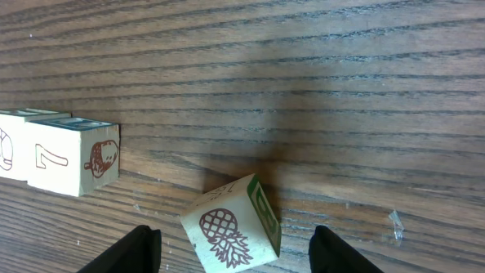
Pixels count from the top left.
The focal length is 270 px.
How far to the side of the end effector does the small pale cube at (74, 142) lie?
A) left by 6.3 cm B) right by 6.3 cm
A)
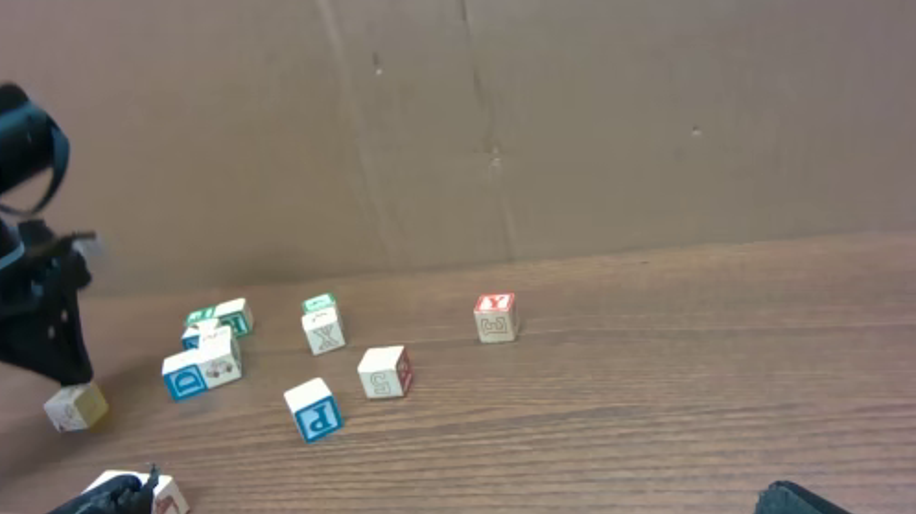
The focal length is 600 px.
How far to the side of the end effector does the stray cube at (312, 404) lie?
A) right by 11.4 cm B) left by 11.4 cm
B)
